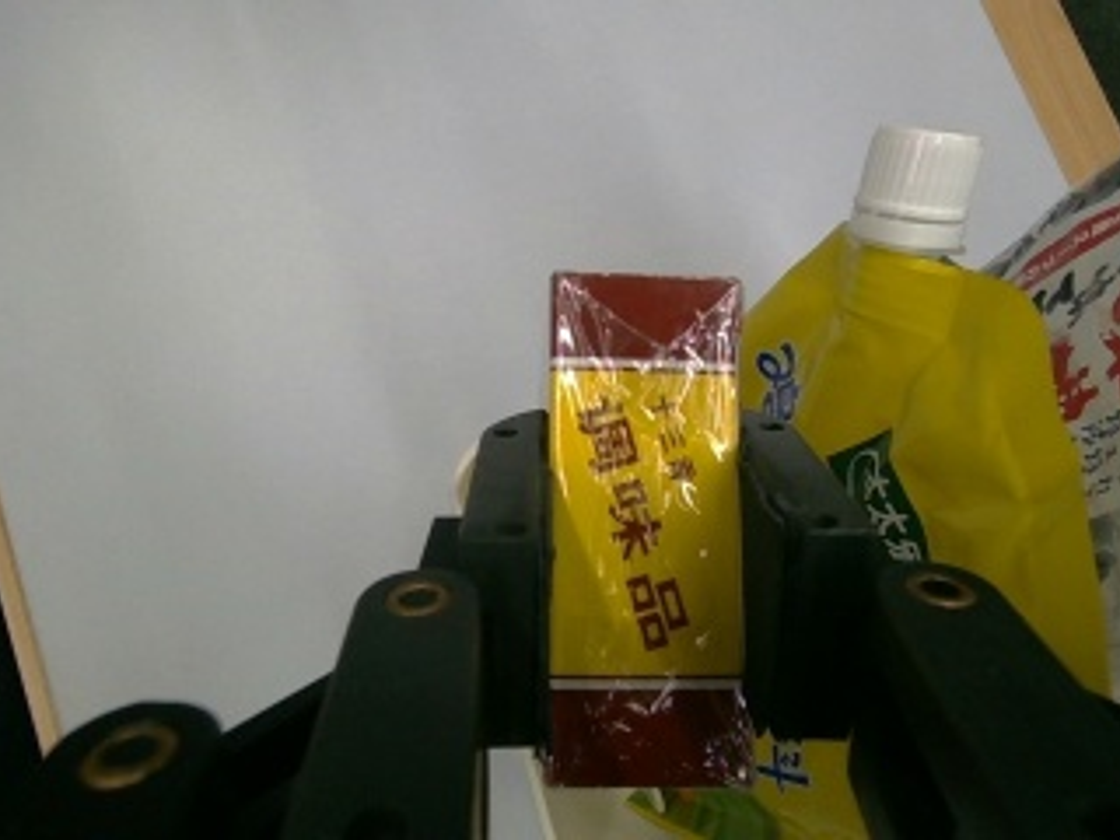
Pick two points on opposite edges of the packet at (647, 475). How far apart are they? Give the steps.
Real size ≈ 6.0 cm
Edge pixels: (647, 278), (647, 785)
Size in the image = 785 − 278 = 507 px
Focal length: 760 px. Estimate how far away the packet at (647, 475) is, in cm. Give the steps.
Depth = focal length × real size ÷ size in the image = 760 × 6.0 ÷ 507 = 9.0 cm
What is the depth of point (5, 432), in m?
0.28
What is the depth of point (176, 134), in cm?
31.5
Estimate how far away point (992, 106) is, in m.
0.40
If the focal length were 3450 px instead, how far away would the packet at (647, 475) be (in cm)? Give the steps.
Depth = focal length × real size ÷ size in the image = 3450 × 6.0 ÷ 507 = 40.8 cm
